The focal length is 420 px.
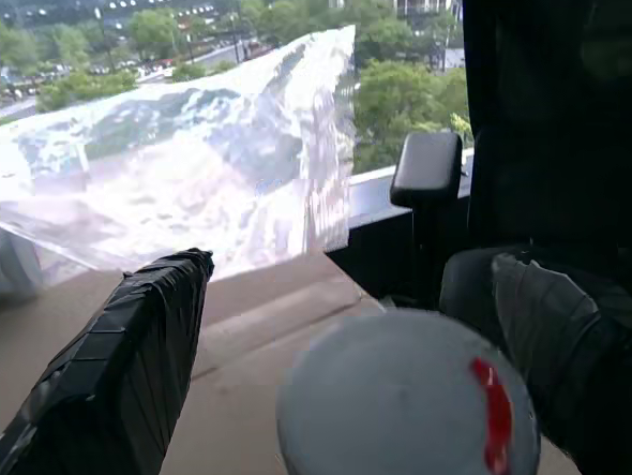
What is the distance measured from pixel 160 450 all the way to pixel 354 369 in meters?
0.037

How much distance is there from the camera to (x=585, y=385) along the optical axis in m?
0.067

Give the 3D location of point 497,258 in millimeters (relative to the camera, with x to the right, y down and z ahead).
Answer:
(41, 5, 97)

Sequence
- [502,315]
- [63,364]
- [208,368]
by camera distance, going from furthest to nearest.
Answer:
[208,368], [502,315], [63,364]

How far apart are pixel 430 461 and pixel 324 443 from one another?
0.017 metres

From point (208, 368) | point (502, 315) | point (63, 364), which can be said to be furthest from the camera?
point (208, 368)

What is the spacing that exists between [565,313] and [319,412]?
1.77 inches

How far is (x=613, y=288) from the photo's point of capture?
71 mm

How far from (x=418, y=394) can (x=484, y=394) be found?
0.042 ft

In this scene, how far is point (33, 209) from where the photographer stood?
272mm

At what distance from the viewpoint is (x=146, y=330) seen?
0.216ft

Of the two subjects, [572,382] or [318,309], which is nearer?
[572,382]

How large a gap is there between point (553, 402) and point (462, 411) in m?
0.017

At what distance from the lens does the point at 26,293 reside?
285mm

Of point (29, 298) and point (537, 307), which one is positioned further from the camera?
point (29, 298)

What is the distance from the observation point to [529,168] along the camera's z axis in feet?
2.635

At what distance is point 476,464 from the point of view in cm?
6.2

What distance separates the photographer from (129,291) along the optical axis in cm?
7.3

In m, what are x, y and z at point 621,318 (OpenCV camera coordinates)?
(0.046, 0.012, 0.065)

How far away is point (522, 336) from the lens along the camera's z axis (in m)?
0.082

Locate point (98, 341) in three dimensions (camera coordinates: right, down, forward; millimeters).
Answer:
(-32, 15, 61)

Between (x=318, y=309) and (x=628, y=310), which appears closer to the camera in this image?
(x=628, y=310)
